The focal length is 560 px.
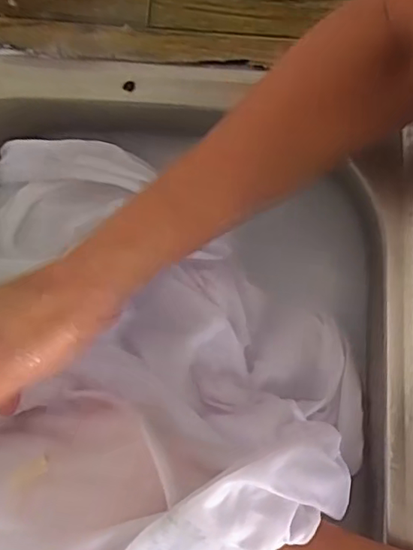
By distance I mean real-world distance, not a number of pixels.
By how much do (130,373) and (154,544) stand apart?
12.1 cm

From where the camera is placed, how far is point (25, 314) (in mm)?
273

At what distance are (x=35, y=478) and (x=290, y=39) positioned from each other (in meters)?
0.338

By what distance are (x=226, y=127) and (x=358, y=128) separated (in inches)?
3.11

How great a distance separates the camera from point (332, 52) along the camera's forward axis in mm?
296

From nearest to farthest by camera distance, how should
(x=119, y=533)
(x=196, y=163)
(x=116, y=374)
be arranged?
(x=119, y=533) < (x=196, y=163) < (x=116, y=374)

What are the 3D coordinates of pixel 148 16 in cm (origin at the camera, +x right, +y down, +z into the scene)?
(-4.1, -18.5, 42.4)

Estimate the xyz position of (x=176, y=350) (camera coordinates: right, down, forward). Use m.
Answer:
(-0.020, 0.053, 0.386)

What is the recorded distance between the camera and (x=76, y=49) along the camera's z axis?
16.40 inches

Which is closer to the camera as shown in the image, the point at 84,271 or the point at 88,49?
the point at 84,271

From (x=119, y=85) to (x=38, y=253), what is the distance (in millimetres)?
133

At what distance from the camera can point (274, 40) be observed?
0.413 m

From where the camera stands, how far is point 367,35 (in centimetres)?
29.2

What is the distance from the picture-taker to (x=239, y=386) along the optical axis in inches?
14.62

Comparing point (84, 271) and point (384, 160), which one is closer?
point (84, 271)

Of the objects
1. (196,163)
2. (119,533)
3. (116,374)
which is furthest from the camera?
(116,374)

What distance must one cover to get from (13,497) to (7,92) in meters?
0.272

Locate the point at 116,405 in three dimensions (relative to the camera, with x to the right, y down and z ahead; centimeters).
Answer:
(-5.1, 7.6, 32.2)

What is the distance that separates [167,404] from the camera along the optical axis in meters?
0.339

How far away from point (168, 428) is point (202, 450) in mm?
23

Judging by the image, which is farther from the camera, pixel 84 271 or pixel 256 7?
pixel 256 7

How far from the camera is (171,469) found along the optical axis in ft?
0.937

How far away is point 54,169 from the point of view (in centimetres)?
42.9
